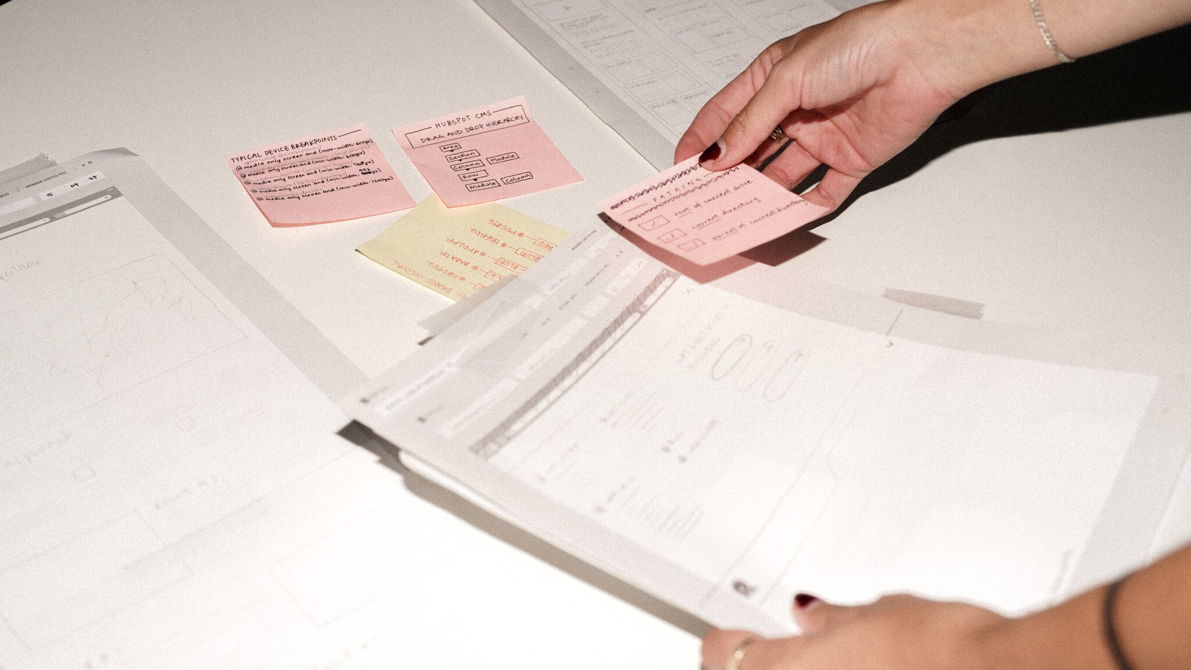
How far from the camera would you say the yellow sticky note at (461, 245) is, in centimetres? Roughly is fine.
52 centimeters
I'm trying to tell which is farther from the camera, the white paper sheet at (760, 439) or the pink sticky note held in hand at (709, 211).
the pink sticky note held in hand
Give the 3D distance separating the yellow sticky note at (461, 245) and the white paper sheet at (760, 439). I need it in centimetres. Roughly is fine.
16 centimeters
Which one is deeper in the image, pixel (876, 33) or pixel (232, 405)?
pixel (876, 33)
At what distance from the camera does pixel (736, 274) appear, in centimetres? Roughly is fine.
49 centimeters
